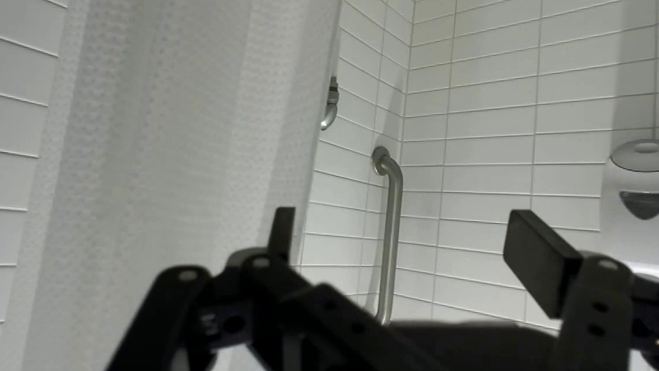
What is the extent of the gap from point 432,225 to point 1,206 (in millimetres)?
922

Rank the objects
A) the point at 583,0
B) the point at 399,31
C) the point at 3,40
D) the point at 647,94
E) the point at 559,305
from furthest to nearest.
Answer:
1. the point at 399,31
2. the point at 583,0
3. the point at 647,94
4. the point at 3,40
5. the point at 559,305

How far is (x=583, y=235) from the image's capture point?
911 millimetres

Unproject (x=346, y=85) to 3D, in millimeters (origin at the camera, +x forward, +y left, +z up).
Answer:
(1091, -44, 257)

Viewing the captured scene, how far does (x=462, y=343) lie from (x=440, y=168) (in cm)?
110.5

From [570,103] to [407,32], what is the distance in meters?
0.537

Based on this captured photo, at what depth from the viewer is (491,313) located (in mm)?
1010

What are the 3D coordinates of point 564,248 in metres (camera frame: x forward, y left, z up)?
(0.131, -0.071, -0.019)

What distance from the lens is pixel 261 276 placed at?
4.38 inches

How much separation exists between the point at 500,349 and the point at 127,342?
7.7 centimetres

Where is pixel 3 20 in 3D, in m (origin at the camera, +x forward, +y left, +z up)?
(0.560, 0.433, 0.219)

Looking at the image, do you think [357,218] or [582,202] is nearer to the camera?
[582,202]

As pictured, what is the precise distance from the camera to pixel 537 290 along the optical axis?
0.140 m

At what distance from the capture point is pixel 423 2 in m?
1.307

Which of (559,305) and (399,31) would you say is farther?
(399,31)

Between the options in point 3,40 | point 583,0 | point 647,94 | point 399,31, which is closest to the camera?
point 3,40

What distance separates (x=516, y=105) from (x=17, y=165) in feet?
3.339

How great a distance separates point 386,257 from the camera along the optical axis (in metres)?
1.118

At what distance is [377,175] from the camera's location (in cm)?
117.3

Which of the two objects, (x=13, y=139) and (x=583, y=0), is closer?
(x=13, y=139)

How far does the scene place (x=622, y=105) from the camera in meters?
0.906

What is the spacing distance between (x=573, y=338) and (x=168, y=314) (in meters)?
0.084

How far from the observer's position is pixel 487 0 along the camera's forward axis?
115.8 centimetres
